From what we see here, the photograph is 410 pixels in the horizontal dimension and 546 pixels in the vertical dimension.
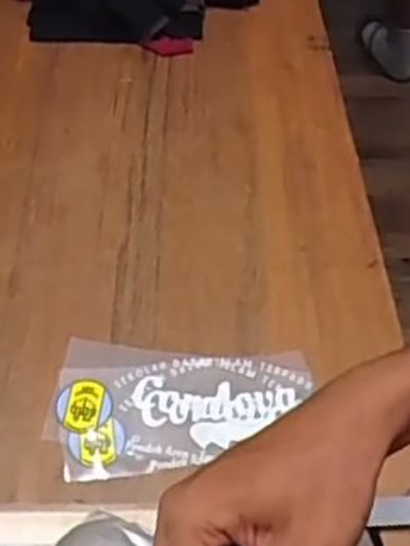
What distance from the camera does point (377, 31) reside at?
7.748ft

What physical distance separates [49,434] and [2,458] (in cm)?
4.8

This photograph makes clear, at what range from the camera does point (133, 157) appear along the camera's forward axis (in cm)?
97.6

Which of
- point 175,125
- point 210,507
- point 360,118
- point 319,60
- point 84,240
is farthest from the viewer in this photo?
point 360,118

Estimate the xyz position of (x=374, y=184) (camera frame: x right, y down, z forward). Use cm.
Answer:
(42.3, -22.3, 202.5)

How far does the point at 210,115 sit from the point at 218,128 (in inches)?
0.96

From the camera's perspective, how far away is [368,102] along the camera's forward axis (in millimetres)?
2202

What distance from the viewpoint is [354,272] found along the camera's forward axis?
911mm

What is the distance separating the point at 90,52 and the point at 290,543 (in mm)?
848

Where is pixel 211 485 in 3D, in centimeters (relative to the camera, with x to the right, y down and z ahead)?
(0.3, 9.0, 36.0)

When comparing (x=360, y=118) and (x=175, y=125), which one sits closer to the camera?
(x=175, y=125)

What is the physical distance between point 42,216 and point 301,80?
414mm

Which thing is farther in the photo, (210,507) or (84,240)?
(84,240)

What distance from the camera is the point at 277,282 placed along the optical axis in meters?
0.90

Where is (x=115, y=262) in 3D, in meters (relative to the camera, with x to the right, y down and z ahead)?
(-0.099, -0.012, 0.893)

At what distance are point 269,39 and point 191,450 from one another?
64.1 centimetres

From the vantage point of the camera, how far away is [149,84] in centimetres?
105.7

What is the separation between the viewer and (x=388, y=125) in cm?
216.6

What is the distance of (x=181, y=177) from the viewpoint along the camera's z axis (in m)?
0.97

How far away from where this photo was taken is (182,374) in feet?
2.69

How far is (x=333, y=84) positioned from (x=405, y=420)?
2.598 feet

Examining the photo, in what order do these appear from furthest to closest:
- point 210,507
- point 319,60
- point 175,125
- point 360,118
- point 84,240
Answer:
point 360,118
point 319,60
point 175,125
point 84,240
point 210,507

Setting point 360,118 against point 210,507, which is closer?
point 210,507
